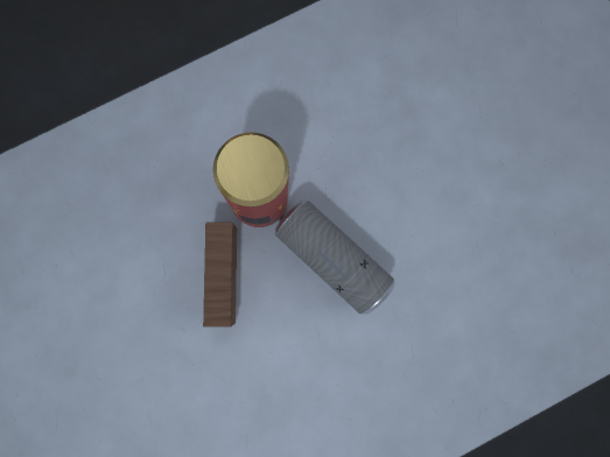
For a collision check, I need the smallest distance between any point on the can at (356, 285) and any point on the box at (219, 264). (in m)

0.045 meters.

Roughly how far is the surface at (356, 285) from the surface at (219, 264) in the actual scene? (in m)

0.143 meters.

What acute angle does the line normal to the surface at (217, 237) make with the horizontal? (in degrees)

90 degrees.

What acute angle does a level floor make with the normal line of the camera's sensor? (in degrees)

80 degrees.

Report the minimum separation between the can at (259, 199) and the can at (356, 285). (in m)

0.008 meters.

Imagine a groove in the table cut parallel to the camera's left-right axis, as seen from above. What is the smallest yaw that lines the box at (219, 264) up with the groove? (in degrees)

90 degrees.

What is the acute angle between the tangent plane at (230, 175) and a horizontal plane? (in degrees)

0 degrees.

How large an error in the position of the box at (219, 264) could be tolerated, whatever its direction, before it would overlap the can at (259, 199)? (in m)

0.009 meters.

